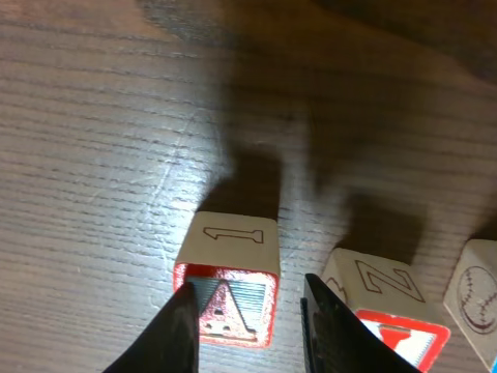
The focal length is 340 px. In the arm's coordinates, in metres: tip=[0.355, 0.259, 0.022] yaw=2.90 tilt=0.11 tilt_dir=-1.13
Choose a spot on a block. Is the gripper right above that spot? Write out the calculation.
Block: pixel (228, 259)
Going straight down, the gripper lands at: (239, 307)
Error right in the picture ~ -0.003 m
Error up in the picture ~ 0.013 m
Picture right, in the arm's axes = (cos(yaw), sin(yaw)) = (cos(2.90), sin(2.90)) = (-0.971, 0.239)
Picture up, in the arm's axes = (-sin(yaw), cos(yaw)) = (-0.239, -0.971)
Move = error right * picture right + error up * picture up = -0.003 * (-0.971, 0.239) + 0.013 * (-0.239, -0.971) = (0.000, -0.013) m
Goal = tip + move = (0.355, 0.259) + (0.000, -0.013) = (0.355, 0.246) m
Distance to move = sqrt(0.000**2 + (-0.013)**2) = 0.013 m
Lined up (within 0.02 m)? 0.013 < 0.02, so yes
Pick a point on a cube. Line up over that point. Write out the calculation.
Cube: pixel (371, 280)
Going straight down, the gripper lands at: (239, 307)
Error right in the picture ~ 0.041 m
Error up in the picture ~ 0.001 m
Picture right, in the arm's axes = (cos(yaw), sin(yaw)) = (cos(2.90), sin(2.90)) = (-0.971, 0.239)
Picture up, in the arm's axes = (-sin(yaw), cos(yaw)) = (-0.239, -0.971)
Move = error right * picture right + error up * picture up = 0.041 * (-0.971, 0.239) + 0.001 * (-0.239, -0.971) = (-0.040, 0.009) m
Goal = tip + move = (0.355, 0.259) + (-0.040, 0.009) = (0.315, 0.268) m
Distance to move = sqrt((-0.040)**2 + 0.009**2) = 0.041 m
Lined up to begin with (within 0.02 m)? 0.041 >= 0.02, so no
